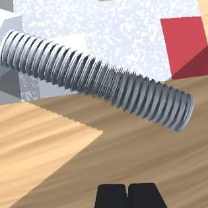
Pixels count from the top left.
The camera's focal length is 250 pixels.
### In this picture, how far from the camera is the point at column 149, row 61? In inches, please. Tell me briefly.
The range from the camera to the point at column 149, row 61 is 5.2 inches.

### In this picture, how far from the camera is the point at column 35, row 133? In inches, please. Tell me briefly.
The range from the camera to the point at column 35, row 133 is 5.0 inches.

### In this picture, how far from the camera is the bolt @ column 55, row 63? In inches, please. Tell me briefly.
The range from the camera to the bolt @ column 55, row 63 is 4.2 inches.

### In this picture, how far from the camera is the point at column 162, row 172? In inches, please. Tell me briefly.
The range from the camera to the point at column 162, row 172 is 5.1 inches.

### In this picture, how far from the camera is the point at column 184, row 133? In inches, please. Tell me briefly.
The range from the camera to the point at column 184, row 133 is 5.1 inches.

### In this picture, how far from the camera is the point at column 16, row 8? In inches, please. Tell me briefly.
The range from the camera to the point at column 16, row 8 is 5.1 inches.

